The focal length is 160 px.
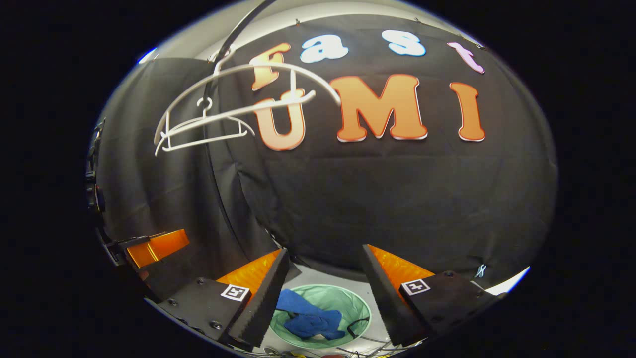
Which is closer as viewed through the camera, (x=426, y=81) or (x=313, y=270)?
(x=426, y=81)

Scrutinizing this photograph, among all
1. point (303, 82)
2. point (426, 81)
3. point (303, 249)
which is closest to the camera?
point (426, 81)

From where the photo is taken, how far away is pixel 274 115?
69.6 cm

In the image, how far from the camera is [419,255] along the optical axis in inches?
24.64

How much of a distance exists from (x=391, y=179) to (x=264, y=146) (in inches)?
25.54

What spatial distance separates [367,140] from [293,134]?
33.2cm

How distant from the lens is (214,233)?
30.91 inches

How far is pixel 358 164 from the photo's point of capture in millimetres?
622

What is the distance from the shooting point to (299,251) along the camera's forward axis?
1.047 m

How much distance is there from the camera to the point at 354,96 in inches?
20.82

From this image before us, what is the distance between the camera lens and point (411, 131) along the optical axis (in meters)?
0.490

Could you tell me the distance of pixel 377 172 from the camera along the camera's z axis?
600 mm

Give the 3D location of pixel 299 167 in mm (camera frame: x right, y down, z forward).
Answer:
(-95, -83, 750)

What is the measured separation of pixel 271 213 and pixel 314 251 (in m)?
0.408

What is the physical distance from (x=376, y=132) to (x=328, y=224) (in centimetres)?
56.0

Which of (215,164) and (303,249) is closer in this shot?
(215,164)

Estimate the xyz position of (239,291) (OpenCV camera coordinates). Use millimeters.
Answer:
(-47, 72, 64)
